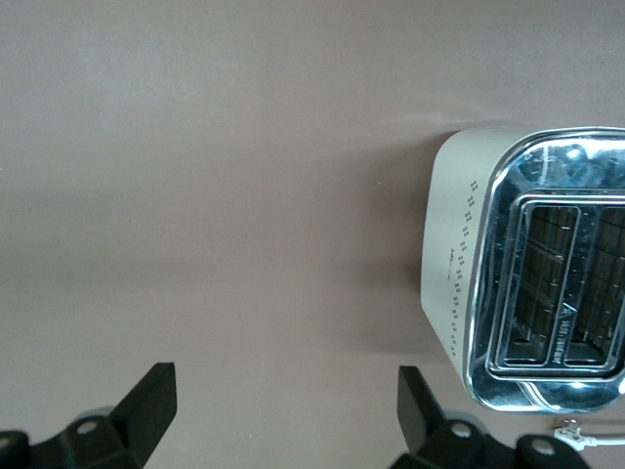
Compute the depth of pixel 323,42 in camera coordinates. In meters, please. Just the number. 0.413
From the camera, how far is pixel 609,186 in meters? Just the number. 0.276
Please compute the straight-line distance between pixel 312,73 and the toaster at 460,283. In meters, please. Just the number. 0.275
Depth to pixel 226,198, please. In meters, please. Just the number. 0.464
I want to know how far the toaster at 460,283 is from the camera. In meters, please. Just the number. 0.334
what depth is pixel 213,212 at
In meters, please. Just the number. 0.469
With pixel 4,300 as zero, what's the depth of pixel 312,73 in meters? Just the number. -0.084
